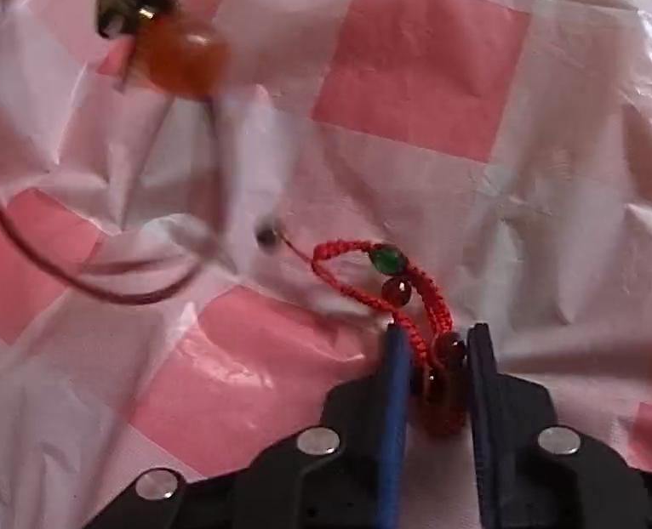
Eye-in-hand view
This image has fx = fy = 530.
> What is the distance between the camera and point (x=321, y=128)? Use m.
~0.154 m
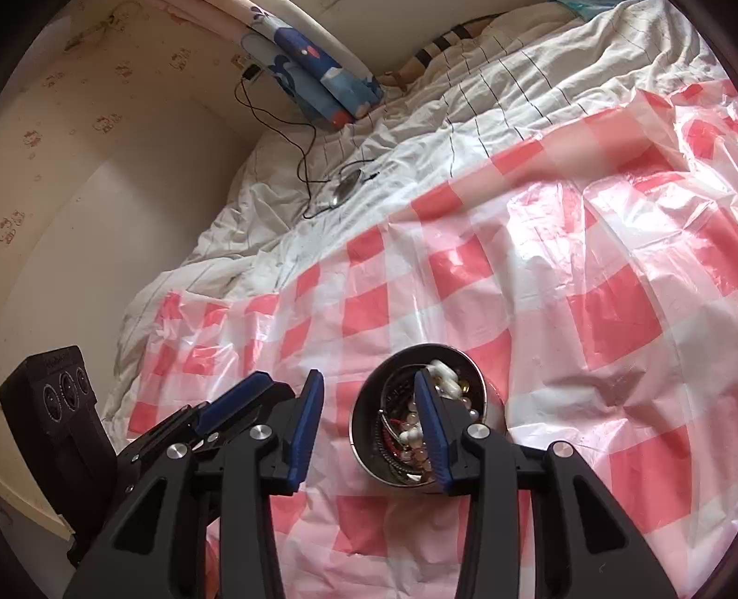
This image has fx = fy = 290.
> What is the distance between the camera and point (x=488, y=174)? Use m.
~0.263 m
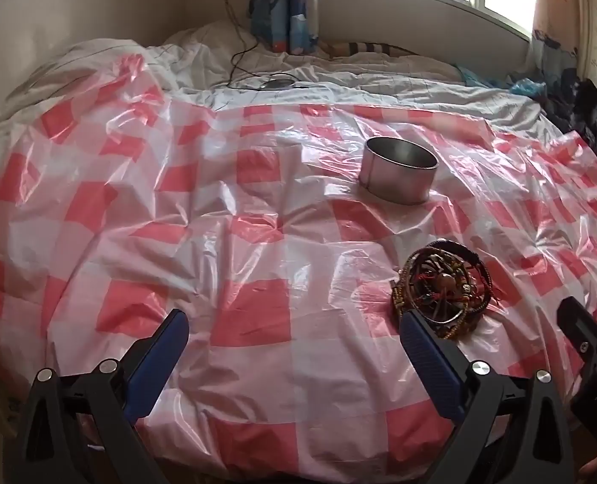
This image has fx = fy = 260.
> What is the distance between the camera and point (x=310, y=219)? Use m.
~0.276 m
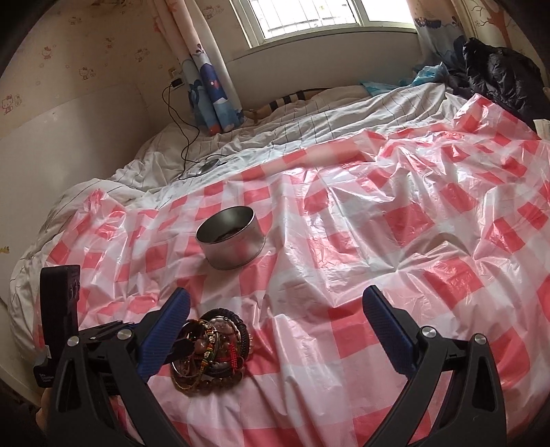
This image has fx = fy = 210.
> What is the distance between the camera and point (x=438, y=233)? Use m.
~0.200 m
